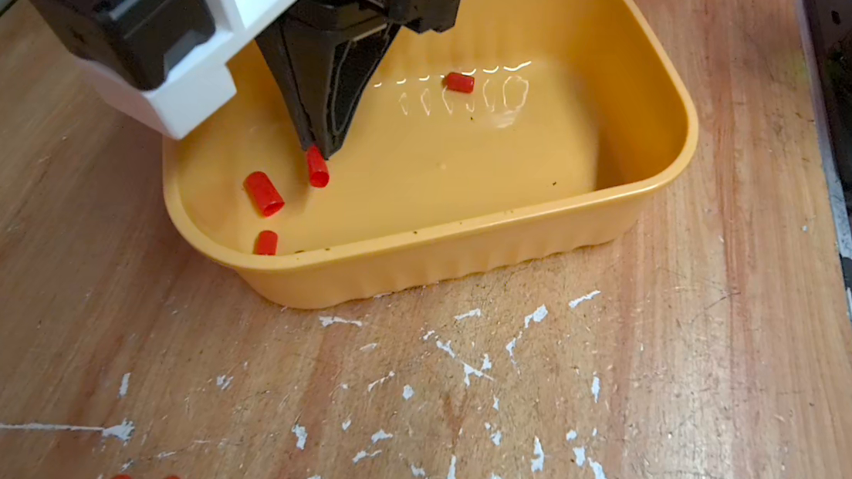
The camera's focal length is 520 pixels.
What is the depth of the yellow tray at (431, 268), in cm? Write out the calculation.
Physical span ≈ 24.7 cm
Edge pixels: (163, 198), (676, 72)
Apparent span = √((676 − 163)² + (198 − 72)²) = 528 px
Depth = focal length × physical span / apparent span = 520 × 24.7 / 528 = 24.3 cm
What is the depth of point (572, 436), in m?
0.242
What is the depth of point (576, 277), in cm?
28.2
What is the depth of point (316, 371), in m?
0.246
